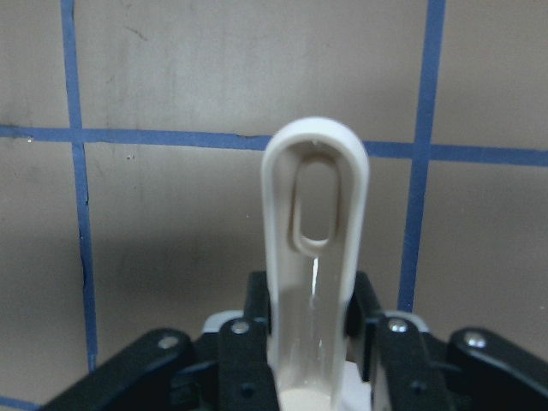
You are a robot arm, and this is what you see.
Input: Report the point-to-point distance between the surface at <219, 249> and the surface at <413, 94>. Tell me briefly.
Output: Around 0.161 m.
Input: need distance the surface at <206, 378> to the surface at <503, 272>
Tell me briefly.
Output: Estimated: 0.208 m.
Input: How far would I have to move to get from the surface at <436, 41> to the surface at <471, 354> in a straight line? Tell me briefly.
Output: Somewhere around 0.193 m.
